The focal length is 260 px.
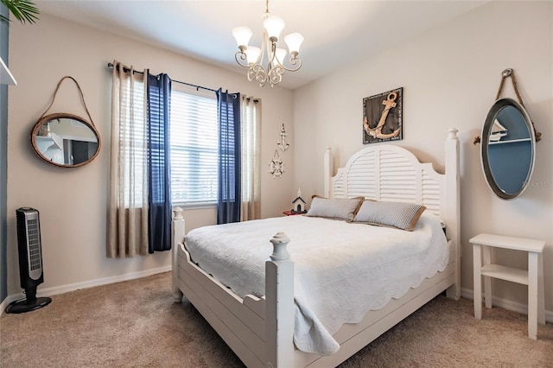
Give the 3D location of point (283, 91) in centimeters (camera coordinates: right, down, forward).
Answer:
(12, -153, 427)

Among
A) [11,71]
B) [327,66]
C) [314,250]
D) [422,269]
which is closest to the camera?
[314,250]

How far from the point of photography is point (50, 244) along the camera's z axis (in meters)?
2.50

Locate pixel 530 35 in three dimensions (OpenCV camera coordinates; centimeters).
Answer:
(206, -120, 210)

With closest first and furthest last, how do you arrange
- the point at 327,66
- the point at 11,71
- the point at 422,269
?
the point at 422,269
the point at 11,71
the point at 327,66

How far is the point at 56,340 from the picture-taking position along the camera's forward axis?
1.76 meters

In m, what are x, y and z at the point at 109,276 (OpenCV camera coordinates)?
(-1.80, 1.00, 2.80)

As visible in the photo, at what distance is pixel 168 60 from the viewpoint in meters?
3.15

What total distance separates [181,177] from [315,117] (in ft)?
7.11

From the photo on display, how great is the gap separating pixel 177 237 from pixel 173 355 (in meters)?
0.94

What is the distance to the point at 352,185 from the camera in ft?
10.9

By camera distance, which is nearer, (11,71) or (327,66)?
(11,71)

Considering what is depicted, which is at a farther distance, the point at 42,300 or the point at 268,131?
the point at 268,131

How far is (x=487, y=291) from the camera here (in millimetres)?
2217

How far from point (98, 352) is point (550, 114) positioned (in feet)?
12.0

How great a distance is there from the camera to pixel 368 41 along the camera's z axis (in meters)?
2.91

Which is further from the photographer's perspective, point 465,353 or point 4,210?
point 4,210

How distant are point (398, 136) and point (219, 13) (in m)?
2.26

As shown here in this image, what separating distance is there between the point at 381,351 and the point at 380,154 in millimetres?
2065

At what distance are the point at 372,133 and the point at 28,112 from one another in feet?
11.7

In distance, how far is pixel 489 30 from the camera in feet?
7.58

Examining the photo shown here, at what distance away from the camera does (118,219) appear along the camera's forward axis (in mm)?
2771

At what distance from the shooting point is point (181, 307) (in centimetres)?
223
